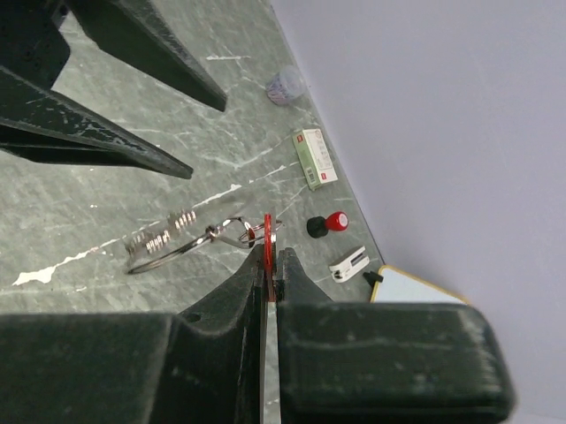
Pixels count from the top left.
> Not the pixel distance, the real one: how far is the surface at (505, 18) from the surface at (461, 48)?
0.069 meters
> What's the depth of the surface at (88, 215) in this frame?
0.418 meters
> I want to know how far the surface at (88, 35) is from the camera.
0.173 meters
